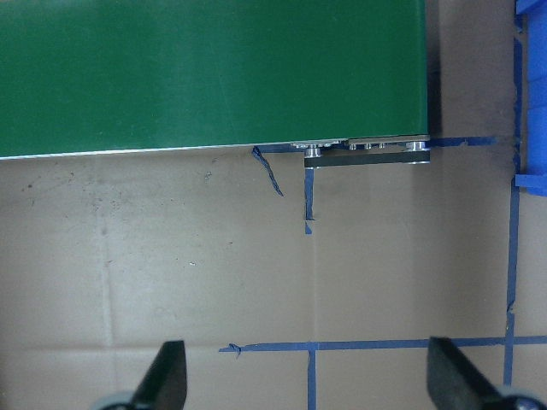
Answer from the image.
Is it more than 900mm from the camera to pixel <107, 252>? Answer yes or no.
No
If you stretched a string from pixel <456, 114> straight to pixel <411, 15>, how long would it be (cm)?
13.3
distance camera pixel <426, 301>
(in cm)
47.5
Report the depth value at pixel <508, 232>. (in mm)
465
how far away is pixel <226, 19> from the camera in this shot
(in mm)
377
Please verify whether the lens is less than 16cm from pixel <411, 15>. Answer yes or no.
No
